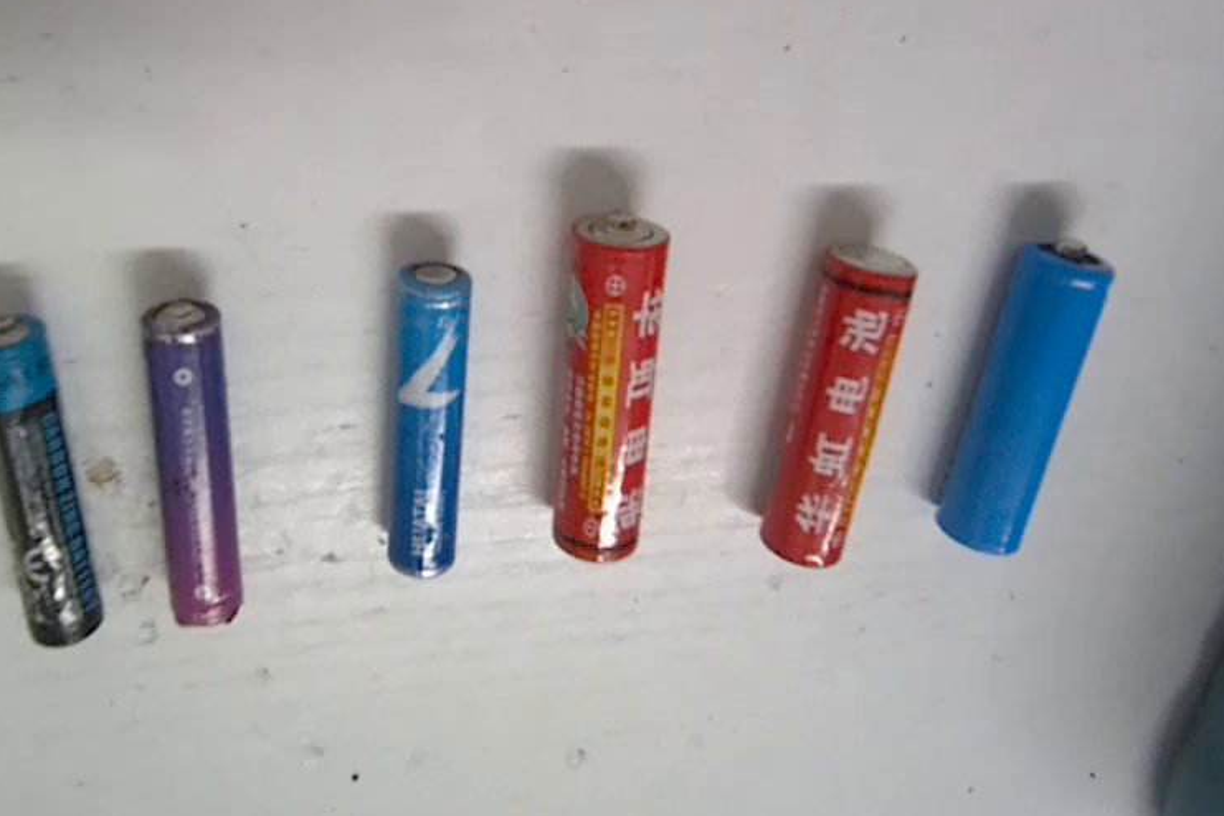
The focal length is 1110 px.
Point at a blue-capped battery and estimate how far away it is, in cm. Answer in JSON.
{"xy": [1062, 279], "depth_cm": 17.1}
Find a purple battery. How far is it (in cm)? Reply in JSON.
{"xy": [182, 327], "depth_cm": 14.0}
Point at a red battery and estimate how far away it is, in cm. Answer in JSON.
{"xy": [864, 279], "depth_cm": 16.1}
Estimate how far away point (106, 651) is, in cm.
16.3
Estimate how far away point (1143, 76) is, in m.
0.174
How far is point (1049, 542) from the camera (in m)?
0.207
